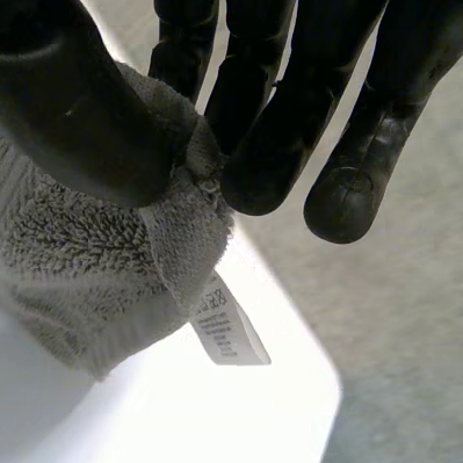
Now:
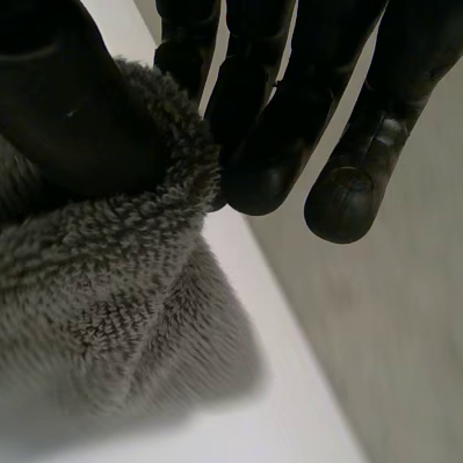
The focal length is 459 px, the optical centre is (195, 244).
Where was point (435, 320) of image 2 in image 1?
hidden
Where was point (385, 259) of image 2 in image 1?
hidden
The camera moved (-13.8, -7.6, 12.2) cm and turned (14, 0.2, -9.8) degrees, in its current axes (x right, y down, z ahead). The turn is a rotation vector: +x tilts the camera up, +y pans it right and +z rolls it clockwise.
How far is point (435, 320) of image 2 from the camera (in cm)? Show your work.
In image 1: hidden, so can't triangulate
Depth: about 54.7 cm
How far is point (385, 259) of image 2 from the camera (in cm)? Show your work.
In image 1: hidden, so can't triangulate
Depth: about 57.4 cm
